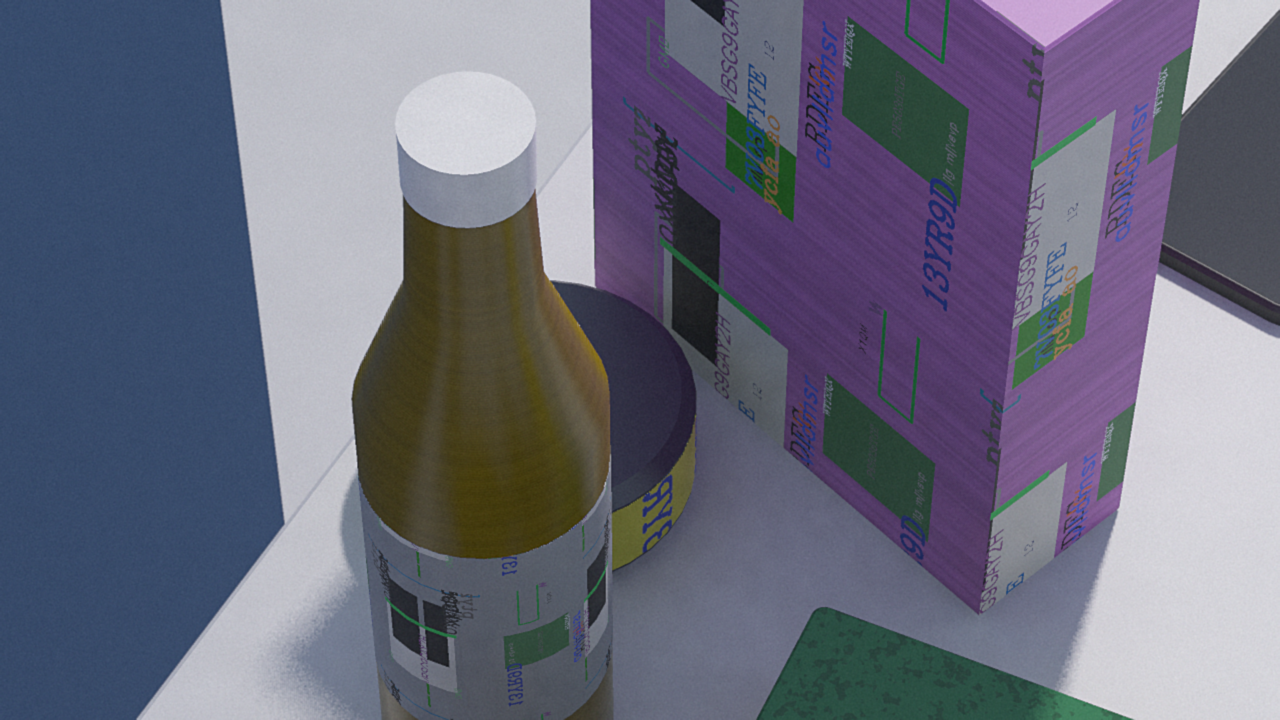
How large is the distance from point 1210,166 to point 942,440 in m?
0.17

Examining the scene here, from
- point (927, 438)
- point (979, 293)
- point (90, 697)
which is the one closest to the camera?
point (979, 293)

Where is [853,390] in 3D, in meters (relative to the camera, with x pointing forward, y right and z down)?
(0.996, 0.056, 0.008)

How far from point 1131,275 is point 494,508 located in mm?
184

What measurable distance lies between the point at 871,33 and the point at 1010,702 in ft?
0.57

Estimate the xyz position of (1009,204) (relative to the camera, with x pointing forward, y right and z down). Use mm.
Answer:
(888, 86, -36)

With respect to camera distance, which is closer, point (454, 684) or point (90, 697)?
point (454, 684)

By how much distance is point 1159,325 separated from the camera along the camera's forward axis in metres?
1.07

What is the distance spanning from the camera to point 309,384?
6.500 feet

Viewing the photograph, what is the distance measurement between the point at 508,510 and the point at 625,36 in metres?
0.17

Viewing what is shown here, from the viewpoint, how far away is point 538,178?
2073mm

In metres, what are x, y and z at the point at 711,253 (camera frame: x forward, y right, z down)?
(1.017, 0.019, -0.029)

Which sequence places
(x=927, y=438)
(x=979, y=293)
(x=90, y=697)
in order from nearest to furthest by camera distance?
(x=979, y=293), (x=927, y=438), (x=90, y=697)

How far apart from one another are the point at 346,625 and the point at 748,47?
0.633 feet

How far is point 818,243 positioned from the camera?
3.179 ft

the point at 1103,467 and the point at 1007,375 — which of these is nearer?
the point at 1007,375

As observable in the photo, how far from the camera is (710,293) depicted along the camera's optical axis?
1030mm

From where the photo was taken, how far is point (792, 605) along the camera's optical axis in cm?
101.3

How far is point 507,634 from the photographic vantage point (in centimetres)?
90.4

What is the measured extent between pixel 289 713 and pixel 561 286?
0.14 metres

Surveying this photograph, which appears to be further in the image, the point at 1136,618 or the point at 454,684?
the point at 1136,618

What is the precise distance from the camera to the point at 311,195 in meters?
2.06

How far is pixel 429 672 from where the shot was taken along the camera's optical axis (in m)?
0.92
